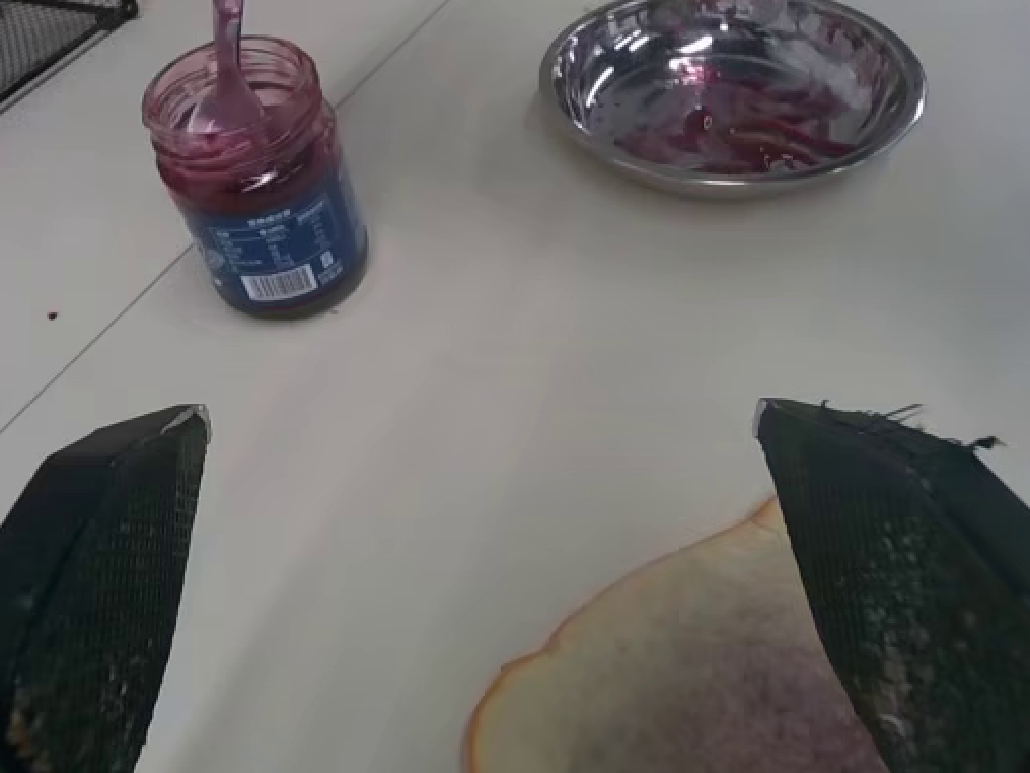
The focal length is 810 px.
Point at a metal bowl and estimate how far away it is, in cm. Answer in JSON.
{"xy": [732, 78], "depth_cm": 33.0}
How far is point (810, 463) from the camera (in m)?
0.089
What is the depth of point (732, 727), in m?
0.170
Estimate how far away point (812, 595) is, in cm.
8.7
